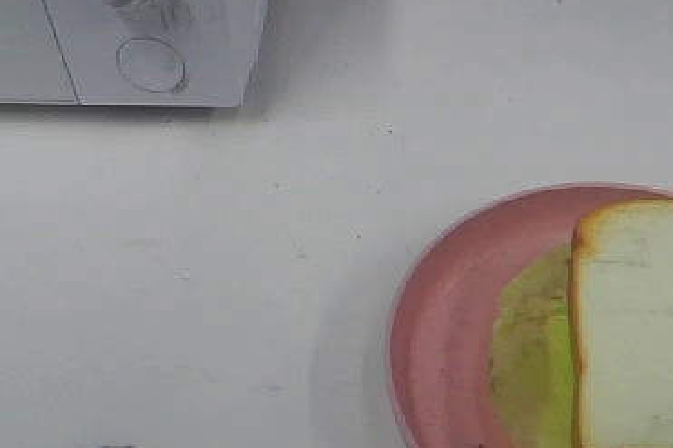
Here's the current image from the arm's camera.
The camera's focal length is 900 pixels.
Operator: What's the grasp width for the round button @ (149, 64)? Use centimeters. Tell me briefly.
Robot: The real-world width of the round button @ (149, 64) is close to 3.5 centimetres.
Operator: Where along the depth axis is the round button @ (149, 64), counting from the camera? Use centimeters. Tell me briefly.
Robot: The camera is separated from the round button @ (149, 64) by 49.3 centimetres.
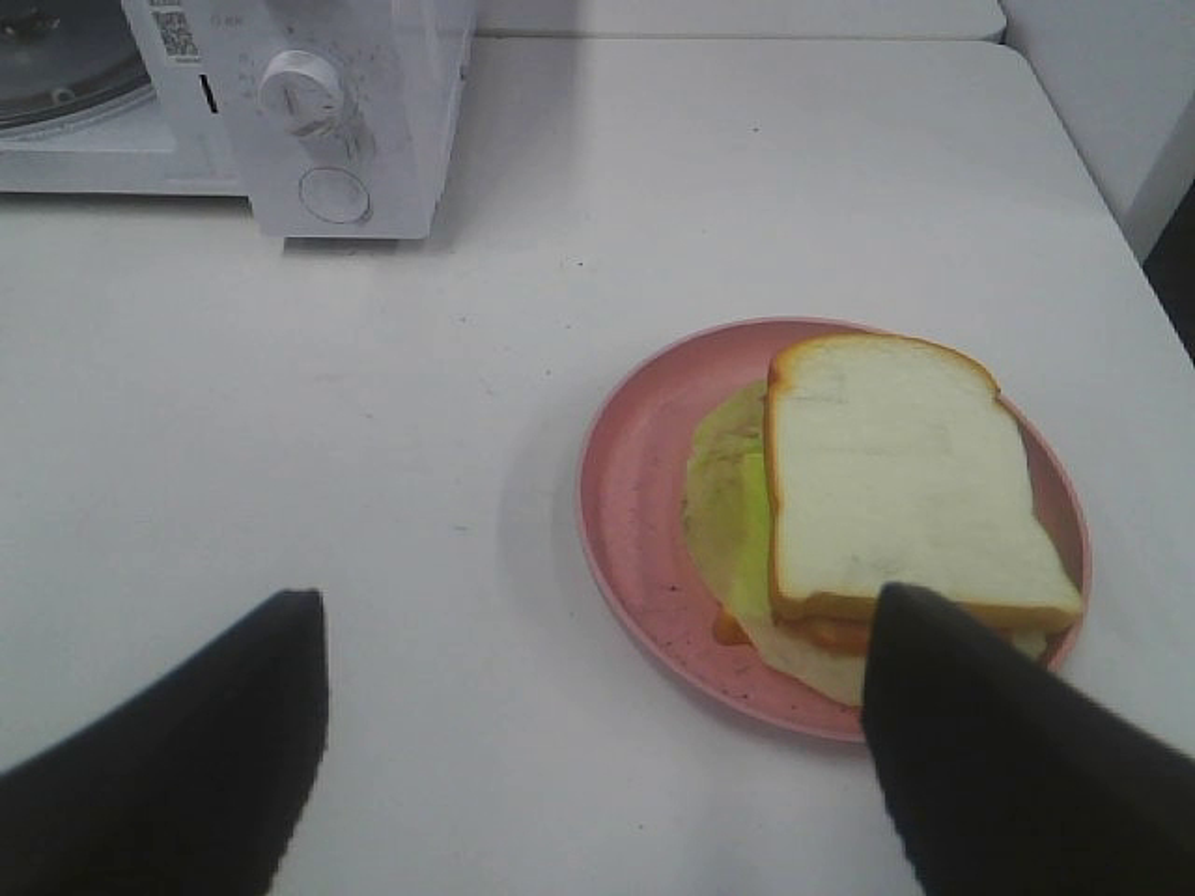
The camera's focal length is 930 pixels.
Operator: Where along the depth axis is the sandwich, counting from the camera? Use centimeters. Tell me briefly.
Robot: The camera is separated from the sandwich by 37.5 centimetres.
